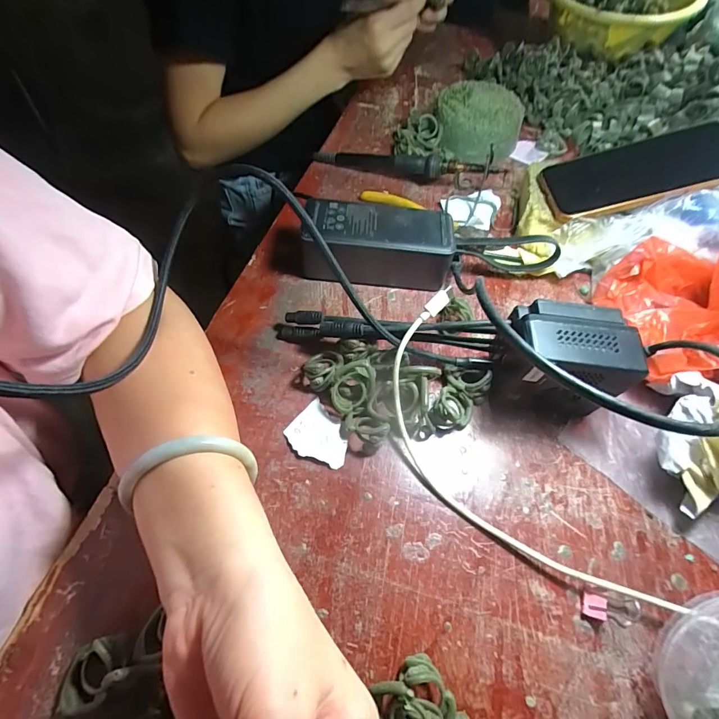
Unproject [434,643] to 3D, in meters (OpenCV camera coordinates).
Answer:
(0.043, 0.162, 0.224)

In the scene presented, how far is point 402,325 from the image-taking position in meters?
0.292

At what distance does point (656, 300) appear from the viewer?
0.321 m

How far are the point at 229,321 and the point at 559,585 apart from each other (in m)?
0.307

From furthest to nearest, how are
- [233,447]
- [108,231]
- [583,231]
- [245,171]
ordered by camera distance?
[245,171] → [583,231] → [108,231] → [233,447]

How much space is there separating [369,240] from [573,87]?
465 mm

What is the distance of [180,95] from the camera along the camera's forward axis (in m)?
0.521

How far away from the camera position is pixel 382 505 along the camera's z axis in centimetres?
26.3

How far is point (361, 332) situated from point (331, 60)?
1.270 feet

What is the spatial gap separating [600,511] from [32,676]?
35.0 centimetres

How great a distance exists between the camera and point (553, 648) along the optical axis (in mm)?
226

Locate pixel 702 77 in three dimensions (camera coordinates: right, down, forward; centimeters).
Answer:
(47.1, -38.8, 53.8)

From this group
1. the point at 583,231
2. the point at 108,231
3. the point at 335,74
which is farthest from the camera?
the point at 335,74

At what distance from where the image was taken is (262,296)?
35.1 cm

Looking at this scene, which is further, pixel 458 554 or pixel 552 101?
pixel 552 101

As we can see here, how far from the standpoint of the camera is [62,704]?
19.5cm

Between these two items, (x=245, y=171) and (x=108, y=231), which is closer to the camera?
(x=108, y=231)

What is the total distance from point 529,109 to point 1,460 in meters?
0.693

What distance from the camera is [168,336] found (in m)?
0.248

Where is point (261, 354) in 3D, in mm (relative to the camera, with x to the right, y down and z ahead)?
(-80, -4, 319)

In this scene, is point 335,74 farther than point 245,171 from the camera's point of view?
No

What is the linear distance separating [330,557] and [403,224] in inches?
10.61

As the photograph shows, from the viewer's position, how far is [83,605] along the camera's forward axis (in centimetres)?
22.3
